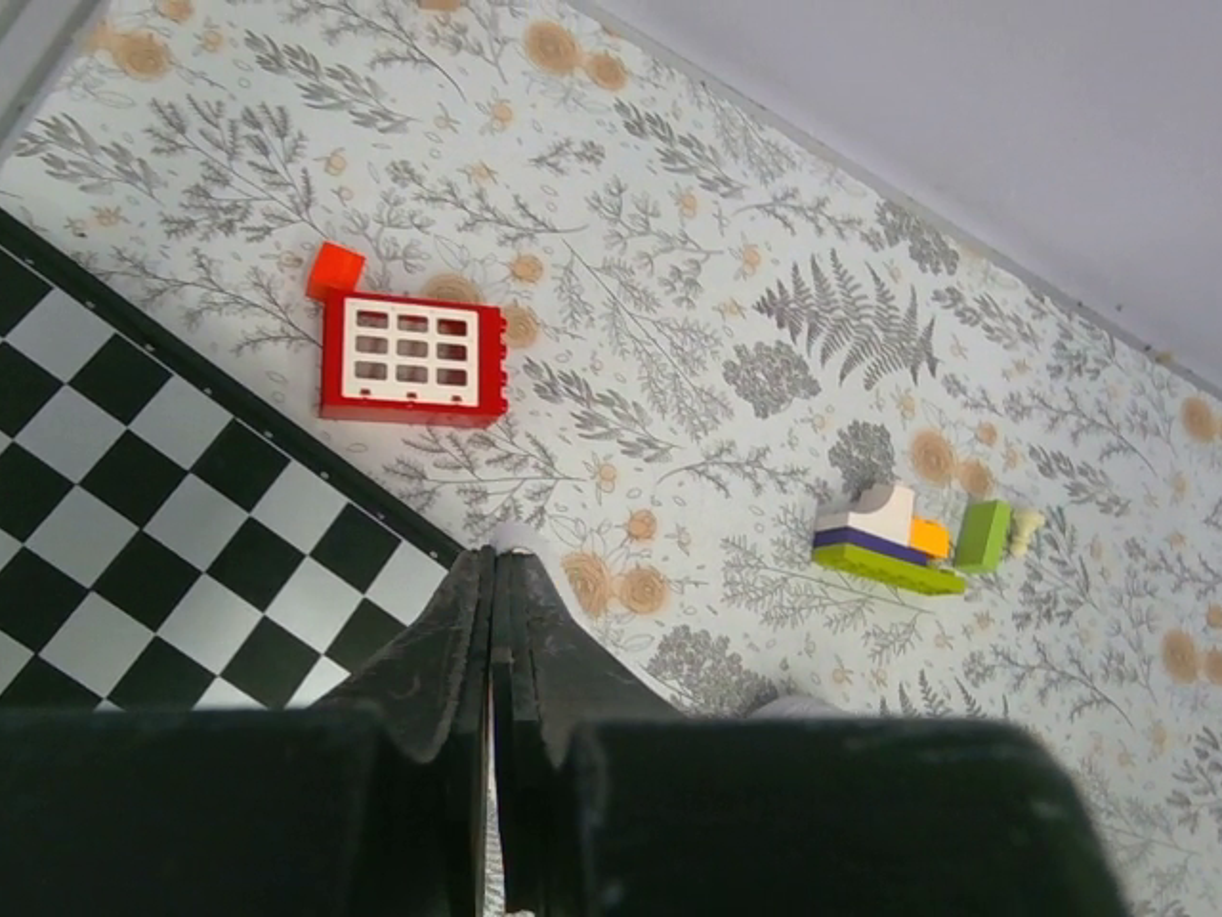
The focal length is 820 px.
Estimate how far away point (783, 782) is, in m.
0.031
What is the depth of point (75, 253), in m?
0.431
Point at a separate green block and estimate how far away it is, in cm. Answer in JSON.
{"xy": [982, 535], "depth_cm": 56.2}
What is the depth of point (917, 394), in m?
0.589
